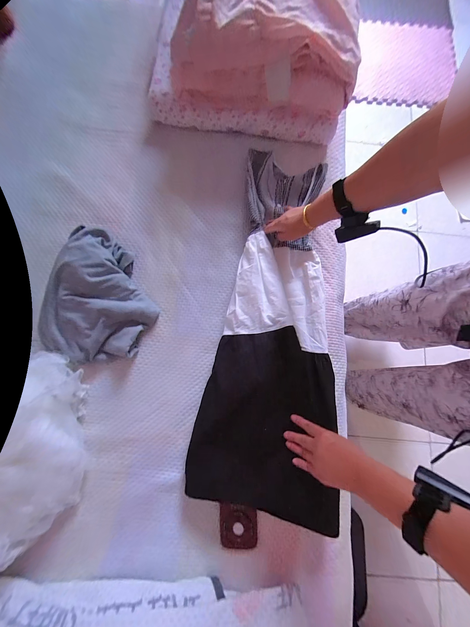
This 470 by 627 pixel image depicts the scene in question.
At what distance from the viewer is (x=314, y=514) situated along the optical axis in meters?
0.46

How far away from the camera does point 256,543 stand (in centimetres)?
50.3

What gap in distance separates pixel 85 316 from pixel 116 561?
0.54 meters

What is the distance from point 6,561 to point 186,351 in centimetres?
48.5

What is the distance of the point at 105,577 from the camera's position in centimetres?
47.0

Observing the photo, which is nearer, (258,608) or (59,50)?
(258,608)

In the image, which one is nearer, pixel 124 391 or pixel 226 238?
pixel 124 391

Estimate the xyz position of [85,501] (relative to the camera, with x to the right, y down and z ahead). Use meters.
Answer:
(-0.336, 0.424, 0.509)

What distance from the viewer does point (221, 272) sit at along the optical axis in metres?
0.62

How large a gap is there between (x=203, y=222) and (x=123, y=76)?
59.4cm

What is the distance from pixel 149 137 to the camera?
698 mm

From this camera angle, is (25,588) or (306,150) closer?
(25,588)

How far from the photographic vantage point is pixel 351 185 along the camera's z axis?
0.37m

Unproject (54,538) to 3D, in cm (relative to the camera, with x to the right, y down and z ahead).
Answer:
(-38.7, 48.2, 48.3)

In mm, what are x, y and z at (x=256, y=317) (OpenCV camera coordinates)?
(51, 9, 524)

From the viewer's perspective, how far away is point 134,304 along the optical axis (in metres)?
0.56

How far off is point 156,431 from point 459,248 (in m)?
1.75

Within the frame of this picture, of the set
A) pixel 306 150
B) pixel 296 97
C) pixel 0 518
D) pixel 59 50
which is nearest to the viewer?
pixel 0 518

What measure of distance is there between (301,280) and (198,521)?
2.035ft

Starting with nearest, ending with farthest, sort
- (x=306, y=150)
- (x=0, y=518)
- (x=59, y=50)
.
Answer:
(x=0, y=518) → (x=306, y=150) → (x=59, y=50)

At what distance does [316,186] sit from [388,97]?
1.42 metres

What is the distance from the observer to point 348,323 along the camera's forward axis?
91.9 centimetres

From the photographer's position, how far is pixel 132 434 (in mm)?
538
